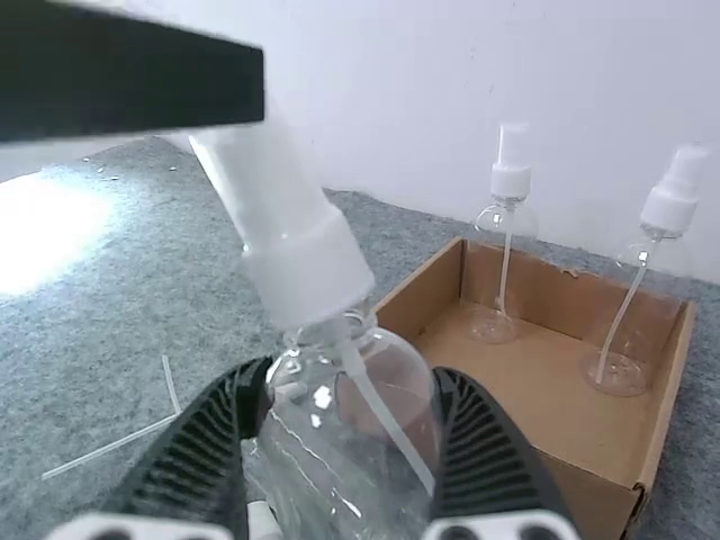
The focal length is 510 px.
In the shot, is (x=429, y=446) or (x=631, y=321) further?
(x=631, y=321)

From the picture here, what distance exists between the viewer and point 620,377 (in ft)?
0.969

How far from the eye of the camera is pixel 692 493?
9.49 inches

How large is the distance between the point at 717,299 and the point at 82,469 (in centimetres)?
42.7

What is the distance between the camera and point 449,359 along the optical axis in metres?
0.325

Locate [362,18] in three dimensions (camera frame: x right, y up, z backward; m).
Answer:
(0.007, 0.221, -0.453)

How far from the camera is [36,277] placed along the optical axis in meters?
0.428

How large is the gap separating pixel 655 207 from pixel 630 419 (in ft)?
0.382

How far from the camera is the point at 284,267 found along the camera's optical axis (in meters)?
0.100

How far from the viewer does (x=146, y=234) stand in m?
0.478

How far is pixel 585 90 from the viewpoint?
0.391 metres

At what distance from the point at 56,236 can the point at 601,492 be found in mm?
487

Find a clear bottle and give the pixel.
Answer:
(339, 417)

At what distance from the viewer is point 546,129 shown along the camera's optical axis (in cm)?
42.0

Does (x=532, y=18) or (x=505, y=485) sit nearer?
(x=505, y=485)

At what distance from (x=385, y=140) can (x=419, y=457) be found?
42.7 centimetres

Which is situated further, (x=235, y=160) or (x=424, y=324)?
(x=424, y=324)

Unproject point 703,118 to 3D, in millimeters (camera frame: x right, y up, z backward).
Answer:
(247, 105, -361)
